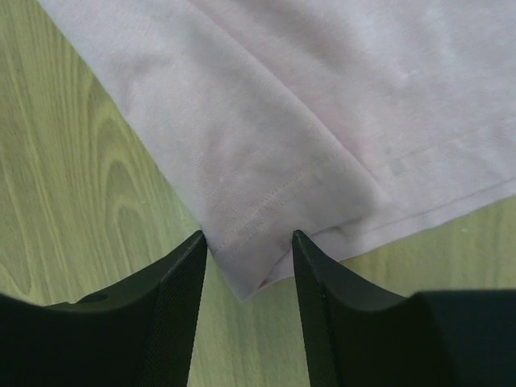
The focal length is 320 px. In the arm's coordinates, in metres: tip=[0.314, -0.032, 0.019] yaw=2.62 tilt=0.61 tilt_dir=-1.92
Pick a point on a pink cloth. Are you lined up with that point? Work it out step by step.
Pink cloth: at (351, 122)
Going straight down, the gripper lands at: (247, 236)
Gap right in the image ≈ 0.045 m
Gap up in the image ≈ 0.051 m
Image right, in the arm's axes = (cos(yaw), sin(yaw)) = (cos(2.62), sin(2.62)) = (-0.867, 0.498)
Image up, in the arm's axes = (-sin(yaw), cos(yaw)) = (-0.498, -0.867)
Move = gap right × image right + gap up × image up = 0.045 × (-0.867, 0.498) + 0.051 × (-0.498, -0.867) = (-0.064, -0.022) m
Target = tip + move = (0.314, -0.032) + (-0.064, -0.022) = (0.250, -0.054) m
Length of the move = √((-0.064)² + (-0.022)²) = 0.068 m
Lined up (within 0.02 m)? 0.068 ≥ 0.02, so no
